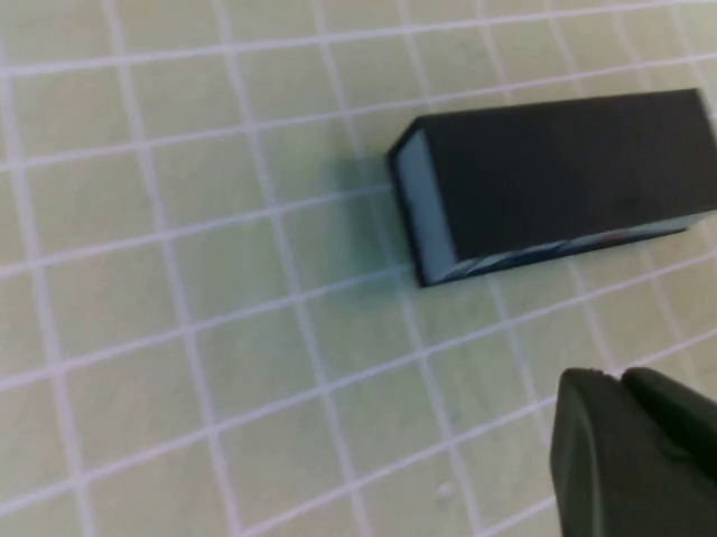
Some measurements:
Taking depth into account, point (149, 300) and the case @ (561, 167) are 0.189 meters apart.
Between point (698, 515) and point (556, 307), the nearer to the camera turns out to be point (698, 515).
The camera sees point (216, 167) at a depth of 0.312 meters.
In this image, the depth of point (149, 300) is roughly 0.284 meters.
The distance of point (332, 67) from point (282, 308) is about 0.129 meters.
